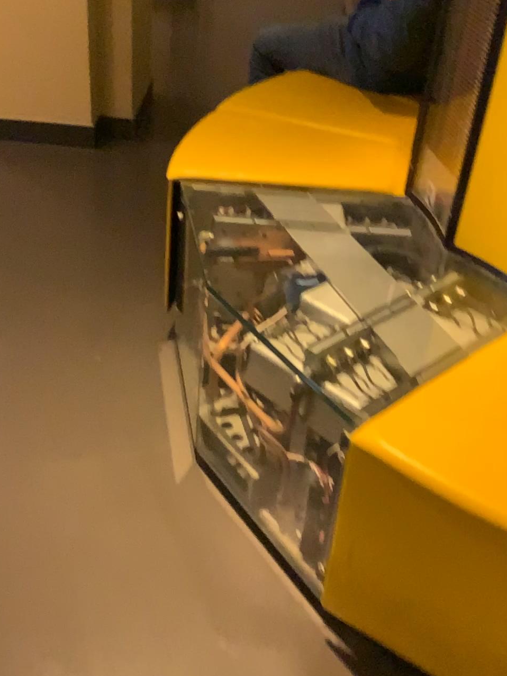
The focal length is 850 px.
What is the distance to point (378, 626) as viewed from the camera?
147 cm

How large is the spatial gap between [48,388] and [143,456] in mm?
344

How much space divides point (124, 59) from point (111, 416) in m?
1.77

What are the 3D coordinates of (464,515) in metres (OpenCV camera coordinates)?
(0.31, 0.26, 1.24)

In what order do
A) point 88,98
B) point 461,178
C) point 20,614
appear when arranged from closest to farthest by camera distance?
point 20,614
point 461,178
point 88,98

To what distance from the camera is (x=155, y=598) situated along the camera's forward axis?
164 cm

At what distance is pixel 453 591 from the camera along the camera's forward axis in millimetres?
1317

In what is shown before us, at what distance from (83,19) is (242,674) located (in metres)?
2.49

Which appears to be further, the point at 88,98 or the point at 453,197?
the point at 88,98

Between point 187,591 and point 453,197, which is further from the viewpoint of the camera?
point 453,197

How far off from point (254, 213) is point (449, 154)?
18.4 inches

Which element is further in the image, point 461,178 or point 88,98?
point 88,98

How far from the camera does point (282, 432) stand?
1.65 m

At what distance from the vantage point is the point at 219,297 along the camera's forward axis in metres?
1.92

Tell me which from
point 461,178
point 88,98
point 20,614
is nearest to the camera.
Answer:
point 20,614

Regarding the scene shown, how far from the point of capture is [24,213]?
2925 mm

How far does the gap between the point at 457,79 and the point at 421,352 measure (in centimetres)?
66

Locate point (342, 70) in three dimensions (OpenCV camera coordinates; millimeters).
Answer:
(280, -845, 2691)

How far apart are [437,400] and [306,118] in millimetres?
1320

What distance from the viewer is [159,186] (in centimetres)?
321

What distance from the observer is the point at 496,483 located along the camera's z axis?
4.14 feet

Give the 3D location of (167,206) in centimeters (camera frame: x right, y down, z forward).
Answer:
(-23, -35, 223)

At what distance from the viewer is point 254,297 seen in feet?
6.07
